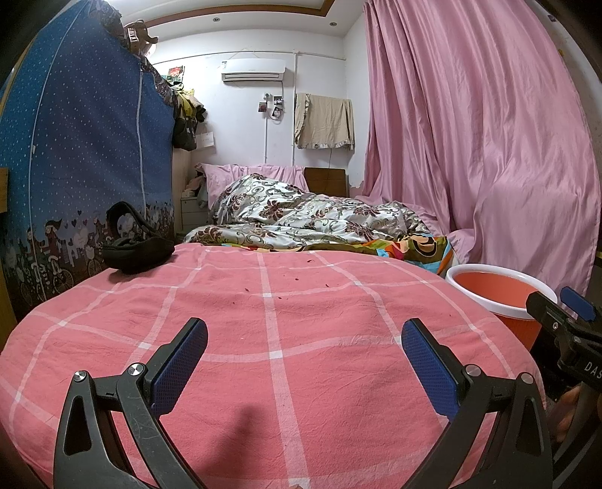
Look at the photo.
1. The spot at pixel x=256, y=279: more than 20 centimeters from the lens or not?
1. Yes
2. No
1
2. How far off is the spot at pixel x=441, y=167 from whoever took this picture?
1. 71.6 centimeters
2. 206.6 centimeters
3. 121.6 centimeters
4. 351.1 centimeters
3
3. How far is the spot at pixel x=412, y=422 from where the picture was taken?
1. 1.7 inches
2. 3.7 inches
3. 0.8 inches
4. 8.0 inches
2
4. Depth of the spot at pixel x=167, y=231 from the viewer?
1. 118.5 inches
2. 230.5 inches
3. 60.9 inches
3
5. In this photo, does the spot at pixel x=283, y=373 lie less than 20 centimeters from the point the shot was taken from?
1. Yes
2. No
1
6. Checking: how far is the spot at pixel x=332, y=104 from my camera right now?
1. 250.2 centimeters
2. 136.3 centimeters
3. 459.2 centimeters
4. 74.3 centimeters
1
